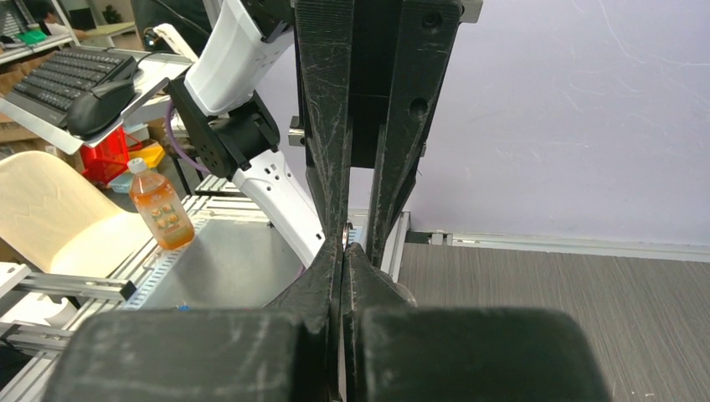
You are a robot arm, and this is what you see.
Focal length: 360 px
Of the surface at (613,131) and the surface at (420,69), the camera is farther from the surface at (613,131).
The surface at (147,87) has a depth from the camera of 0.48 m.
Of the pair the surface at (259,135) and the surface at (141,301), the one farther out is the surface at (141,301).
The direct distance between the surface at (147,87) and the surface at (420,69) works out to 0.47 m.
